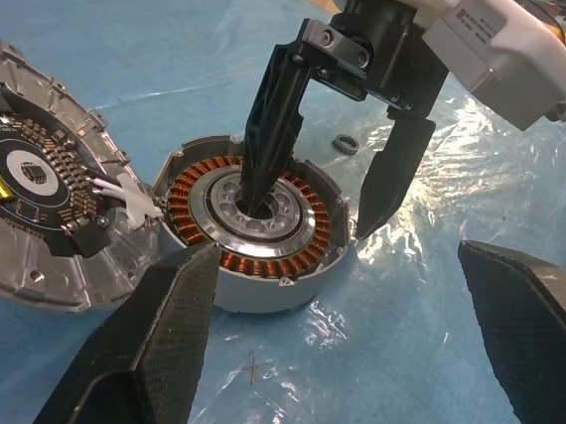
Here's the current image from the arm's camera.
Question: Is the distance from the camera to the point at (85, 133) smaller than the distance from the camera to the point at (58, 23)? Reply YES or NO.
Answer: YES

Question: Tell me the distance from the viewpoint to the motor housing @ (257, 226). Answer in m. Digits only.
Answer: 0.18

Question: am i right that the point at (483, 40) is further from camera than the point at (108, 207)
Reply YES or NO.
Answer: NO

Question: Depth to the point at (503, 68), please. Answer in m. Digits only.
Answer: 0.12

